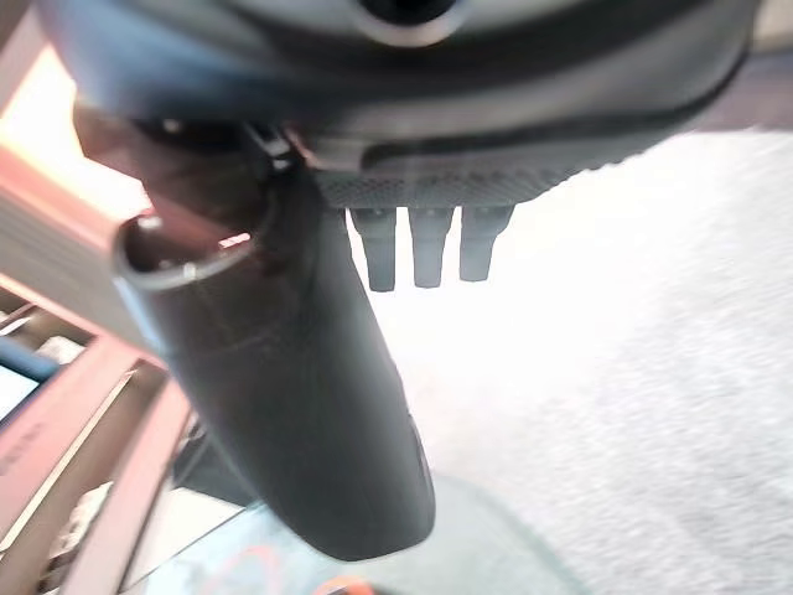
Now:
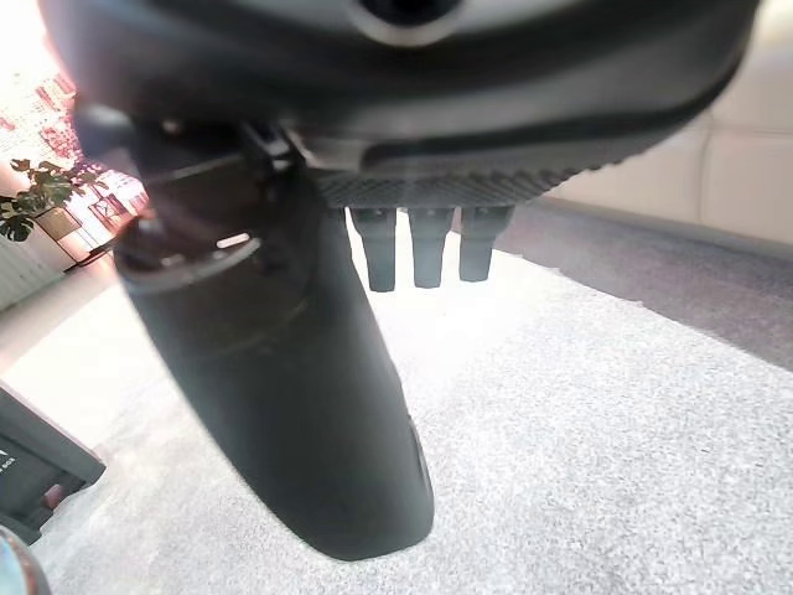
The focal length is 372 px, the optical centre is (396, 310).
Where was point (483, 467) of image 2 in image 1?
[751, 359]
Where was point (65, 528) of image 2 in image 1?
hidden
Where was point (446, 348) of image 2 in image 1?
[639, 255]
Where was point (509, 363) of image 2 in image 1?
[737, 244]
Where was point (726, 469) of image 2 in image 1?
out of view
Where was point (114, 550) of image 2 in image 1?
hidden
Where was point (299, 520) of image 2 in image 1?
on the gripper
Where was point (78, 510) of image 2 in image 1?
hidden
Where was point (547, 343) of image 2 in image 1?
[782, 207]
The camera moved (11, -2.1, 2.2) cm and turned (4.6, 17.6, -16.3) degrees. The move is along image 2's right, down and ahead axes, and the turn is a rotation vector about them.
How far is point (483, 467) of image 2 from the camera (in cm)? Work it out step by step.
Same point in image 1: (751, 359)
Lens distortion: small
Without the rotation = (751, 359) rotated by (-4.6, -17.6, 16.3) degrees = (559, 444)
Parallax in x = 559 - 483 = 76 px
Pixels from centre = 559 - 396 = 163 px
Depth = (focal length * move right - pixels from centre * move ahead) / parallax = (372 * 11 - 163 * 2.2) / 76 = (4092 - 358.6) / 76 = 3733.4 / 76 = 49.1 cm
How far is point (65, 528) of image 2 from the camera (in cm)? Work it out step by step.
Same point in image 1: hidden, so can't triangulate
Depth by eye ≈ 77.5 cm
